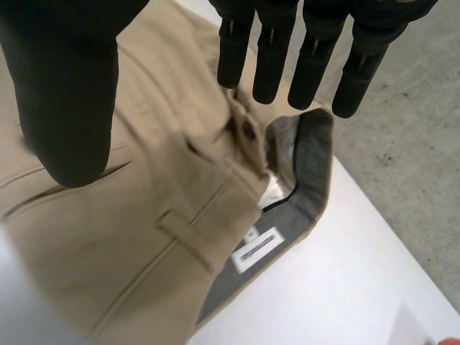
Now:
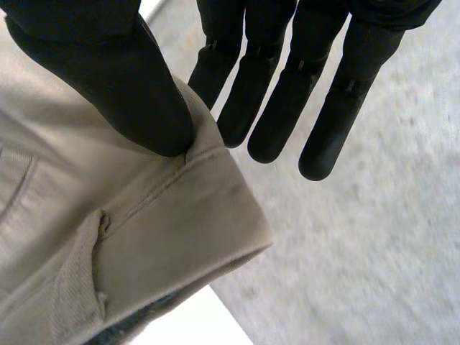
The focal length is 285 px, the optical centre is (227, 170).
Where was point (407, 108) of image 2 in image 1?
out of view
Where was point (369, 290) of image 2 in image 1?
out of view
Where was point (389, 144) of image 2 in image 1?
out of view
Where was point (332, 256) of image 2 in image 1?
out of view
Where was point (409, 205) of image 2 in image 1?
out of view
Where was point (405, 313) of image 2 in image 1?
out of view
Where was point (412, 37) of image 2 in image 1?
out of view
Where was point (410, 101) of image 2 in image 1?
out of view
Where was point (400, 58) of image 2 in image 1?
out of view
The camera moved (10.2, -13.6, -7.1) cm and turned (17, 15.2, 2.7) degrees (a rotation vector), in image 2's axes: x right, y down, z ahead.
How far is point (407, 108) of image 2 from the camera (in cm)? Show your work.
Same point in image 1: out of view, so can't triangulate
Depth ≈ 56.2 cm
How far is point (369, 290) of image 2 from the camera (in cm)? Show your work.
Same point in image 1: out of view, so can't triangulate
Depth ≈ 55.7 cm
